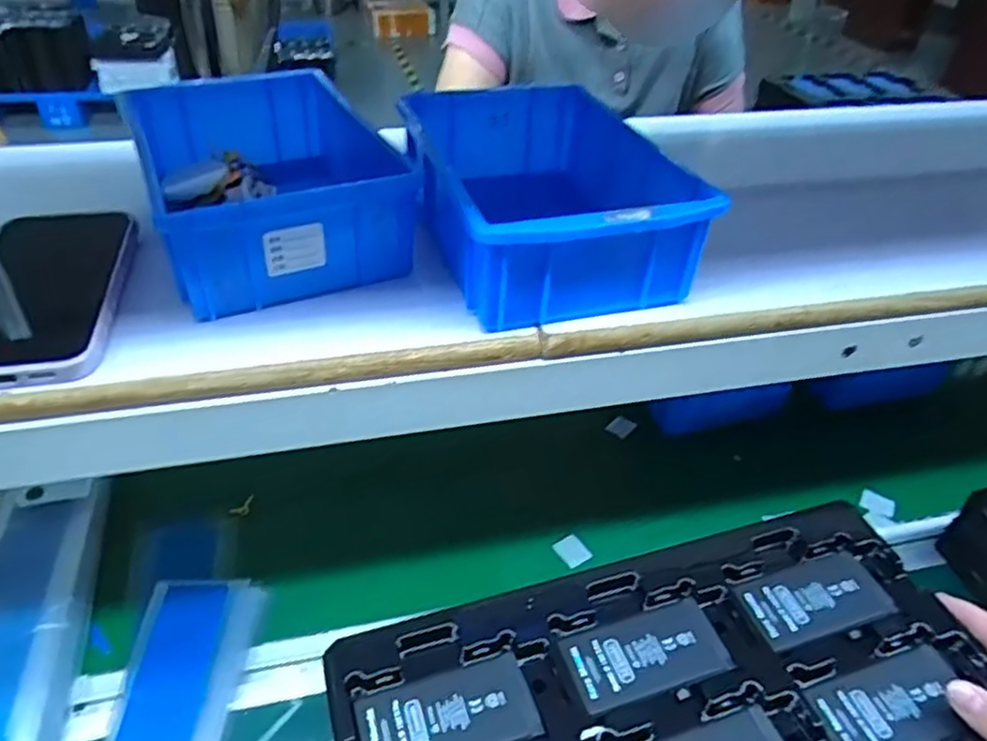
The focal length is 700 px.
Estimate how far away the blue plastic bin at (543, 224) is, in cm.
43.2
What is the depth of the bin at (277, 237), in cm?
43.0
